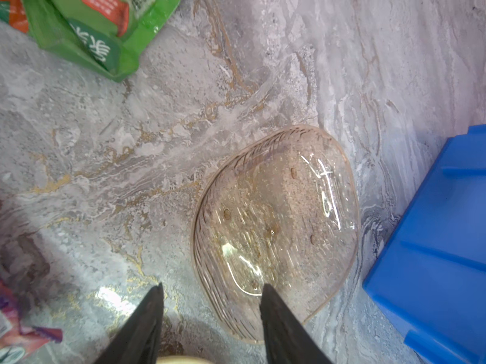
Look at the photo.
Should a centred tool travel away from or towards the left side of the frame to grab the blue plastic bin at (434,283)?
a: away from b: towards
a
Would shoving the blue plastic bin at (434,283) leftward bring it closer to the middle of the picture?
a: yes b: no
a
